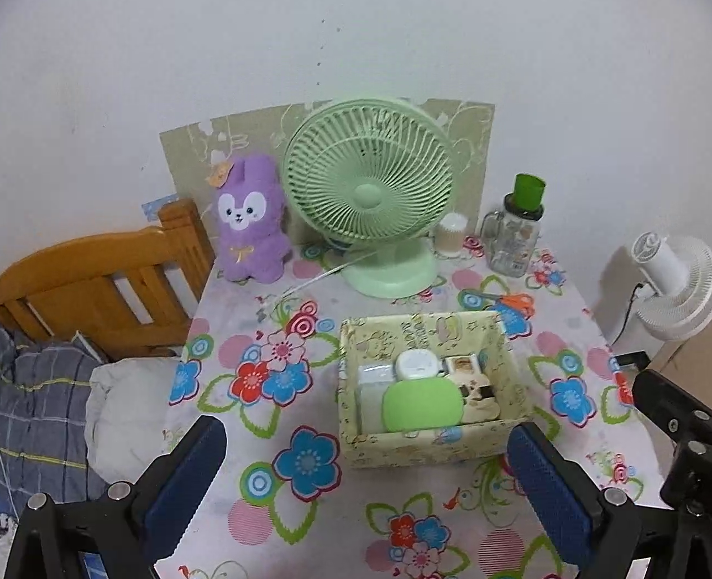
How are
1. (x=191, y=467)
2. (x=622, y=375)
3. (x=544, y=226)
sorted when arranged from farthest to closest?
(x=544, y=226) > (x=622, y=375) > (x=191, y=467)

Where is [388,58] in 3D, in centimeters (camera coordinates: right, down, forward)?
(5.0, -37.6, 45.8)

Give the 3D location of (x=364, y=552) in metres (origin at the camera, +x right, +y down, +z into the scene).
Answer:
(0.007, 0.281, 0.287)

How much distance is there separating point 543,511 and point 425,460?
0.983 ft

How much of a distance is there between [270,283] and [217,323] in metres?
0.12

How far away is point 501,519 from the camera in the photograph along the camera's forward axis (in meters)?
0.30

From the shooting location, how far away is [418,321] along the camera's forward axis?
15.94 inches

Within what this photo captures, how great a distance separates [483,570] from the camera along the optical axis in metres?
0.26

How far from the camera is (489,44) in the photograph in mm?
429

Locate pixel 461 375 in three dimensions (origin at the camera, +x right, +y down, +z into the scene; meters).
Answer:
(0.136, 0.109, 0.410)

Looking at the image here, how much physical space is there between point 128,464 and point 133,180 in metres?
0.53

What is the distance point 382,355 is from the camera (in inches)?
17.32

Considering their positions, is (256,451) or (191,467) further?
(256,451)

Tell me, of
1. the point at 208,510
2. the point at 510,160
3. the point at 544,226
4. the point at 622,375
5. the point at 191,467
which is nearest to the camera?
the point at 191,467

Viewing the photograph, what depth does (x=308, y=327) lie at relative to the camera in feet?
1.74

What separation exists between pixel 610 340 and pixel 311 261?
828 millimetres

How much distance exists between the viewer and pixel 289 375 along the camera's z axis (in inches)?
18.29

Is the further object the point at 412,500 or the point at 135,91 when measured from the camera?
the point at 135,91

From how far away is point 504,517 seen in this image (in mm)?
297

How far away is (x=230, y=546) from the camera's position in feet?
0.95

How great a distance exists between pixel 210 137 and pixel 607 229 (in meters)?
0.92

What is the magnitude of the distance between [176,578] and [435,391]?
399 mm

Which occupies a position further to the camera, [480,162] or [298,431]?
[480,162]
